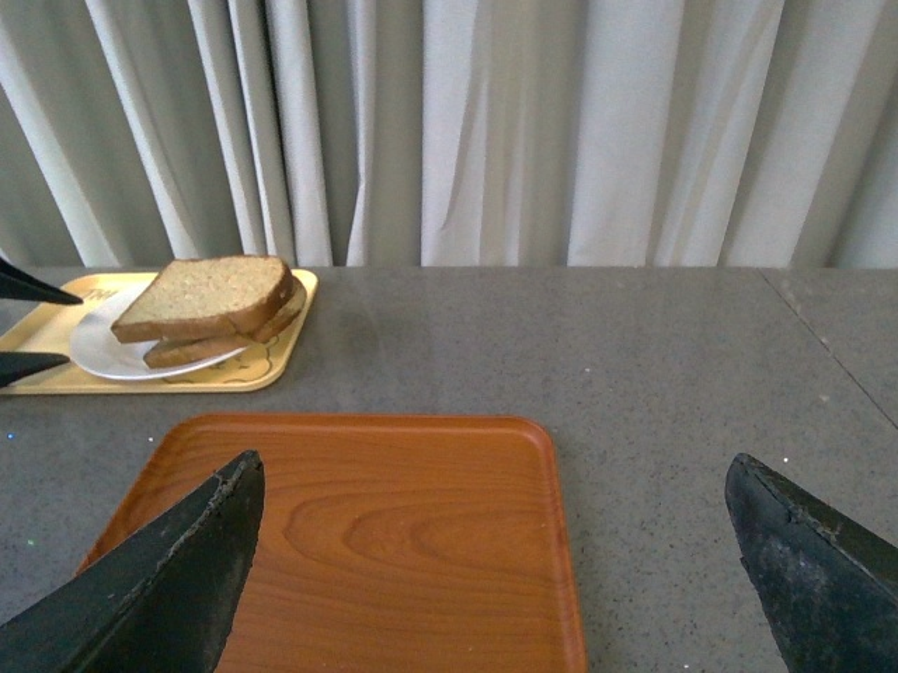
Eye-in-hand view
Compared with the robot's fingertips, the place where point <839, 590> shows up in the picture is lower.
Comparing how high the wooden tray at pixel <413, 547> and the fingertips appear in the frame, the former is lower.
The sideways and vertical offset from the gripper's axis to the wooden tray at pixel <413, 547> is 32 mm left and 229 mm down.
